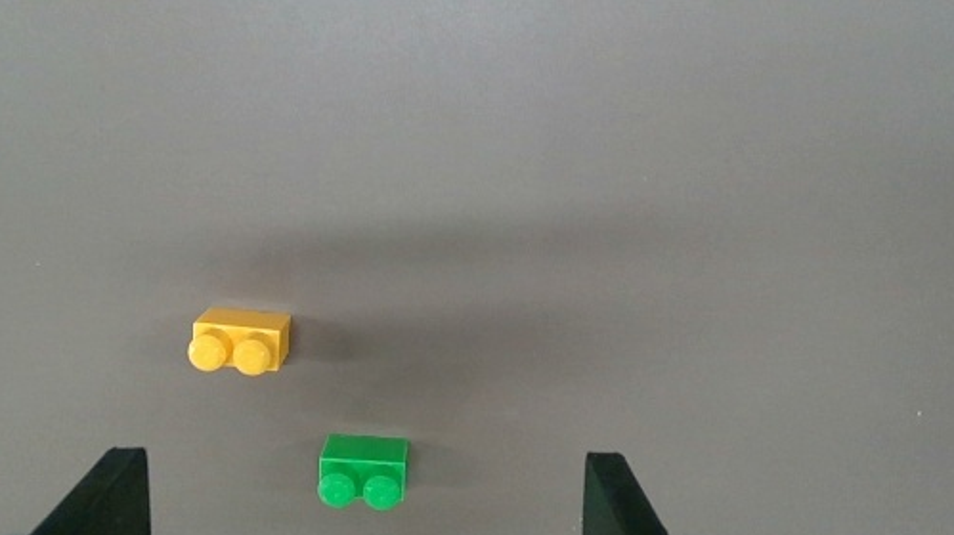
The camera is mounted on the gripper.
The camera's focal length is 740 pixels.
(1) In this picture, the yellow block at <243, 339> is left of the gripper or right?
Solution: From the hand's current position, the yellow block at <243, 339> is to the left.
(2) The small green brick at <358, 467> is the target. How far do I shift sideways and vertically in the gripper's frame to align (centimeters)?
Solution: The alignment correction needed for the small green brick at <358, 467> in the gripper frame is 3.2 centimeters left and 16.9 centimeters down.
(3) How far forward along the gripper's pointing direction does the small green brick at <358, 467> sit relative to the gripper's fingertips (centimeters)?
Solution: Along the tool axis, the small green brick at <358, 467> sits beyond the tool tip by 35.5 centimeters.
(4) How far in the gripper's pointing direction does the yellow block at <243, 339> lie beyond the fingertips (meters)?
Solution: Counting only the direction the gripper points, the yellow block at <243, 339> is ahead of the jaw tips by 0.347 meters.
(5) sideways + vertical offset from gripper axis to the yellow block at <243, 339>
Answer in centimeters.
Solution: To line the gripper up with the yellow block at <243, 339> in its own frame, it should move 11.1 centimeters left and 7.3 centimeters down.
